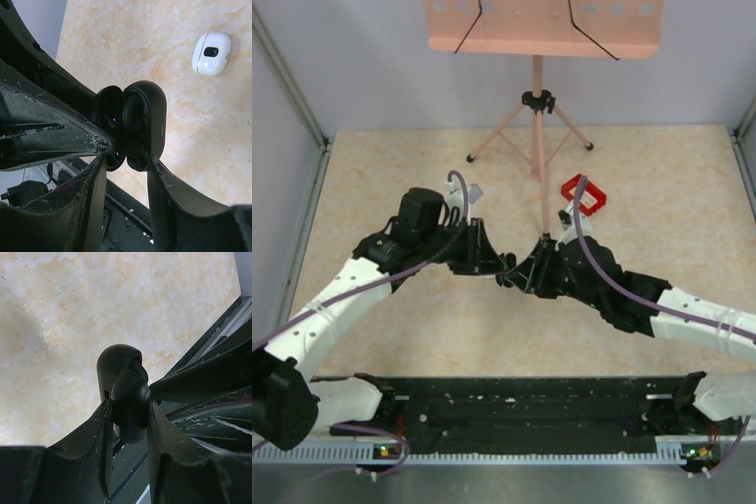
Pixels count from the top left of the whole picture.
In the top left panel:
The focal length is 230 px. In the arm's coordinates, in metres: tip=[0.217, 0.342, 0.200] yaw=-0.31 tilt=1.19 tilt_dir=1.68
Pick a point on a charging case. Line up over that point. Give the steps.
Charging case: pixel (146, 112)
Spot straight below the gripper: (133, 159)
Offset right in the picture ~ 0.019 m
Offset up in the picture ~ 0.027 m
Picture right, in the arm's axes = (cos(yaw), sin(yaw)) = (cos(-0.31), sin(-0.31)) = (0.952, -0.305)
Picture up, in the arm's axes = (-sin(yaw), cos(yaw)) = (0.305, 0.952)
Move = offset right * picture right + offset up * picture up = 0.019 * (0.952, -0.305) + 0.027 * (0.305, 0.952) = (0.026, 0.020) m
Goal = tip + move = (0.217, 0.342) + (0.026, 0.020) = (0.243, 0.362) m
Length of the move = sqrt(0.026**2 + 0.020**2) = 0.033 m
Lined up already (within 0.02 m)? 0.033 >= 0.02, so no
